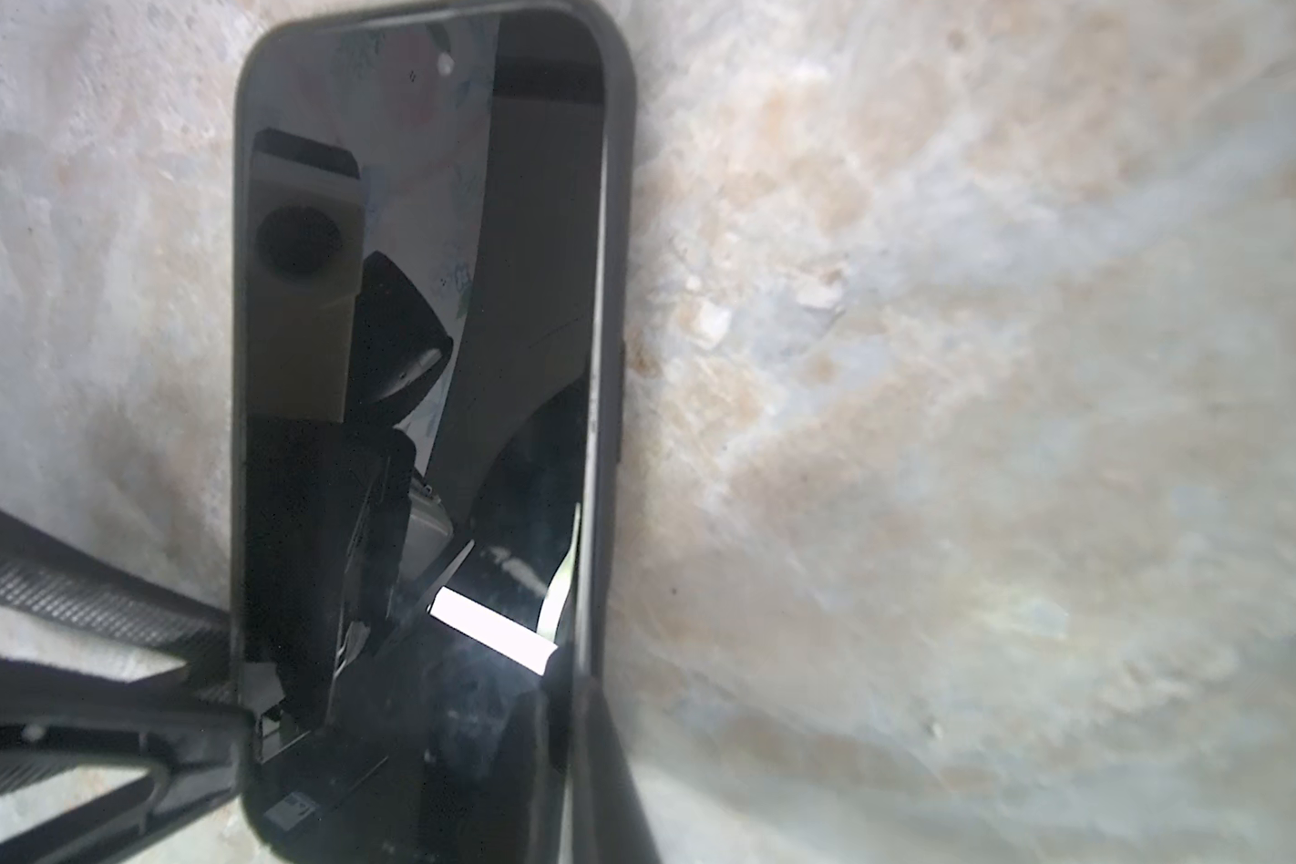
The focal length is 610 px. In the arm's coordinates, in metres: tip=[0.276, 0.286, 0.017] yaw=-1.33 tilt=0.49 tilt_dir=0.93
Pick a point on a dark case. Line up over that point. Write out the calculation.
Dark case: pixel (613, 209)
Where the gripper would land: (580, 669)
Gap right in the image ~ 0.007 m
Gap up in the image ~ 0.074 m
Image right, in the arm's axes = (cos(yaw), sin(yaw)) = (cos(-1.33), sin(-1.33)) = (0.238, -0.971)
Image up, in the arm's axes = (-sin(yaw), cos(yaw)) = (0.971, 0.238)
Move = gap right * image right + gap up * image up = 0.007 * (0.238, -0.971) + 0.074 * (0.971, 0.238) = (0.074, 0.011) m
Goal = tip + move = (0.276, 0.286) + (0.074, 0.011) = (0.350, 0.297) m
Distance to move = sqrt(0.074**2 + 0.011**2) = 0.075 m
Lined up already (within 0.02 m)? 0.075 >= 0.02, so no
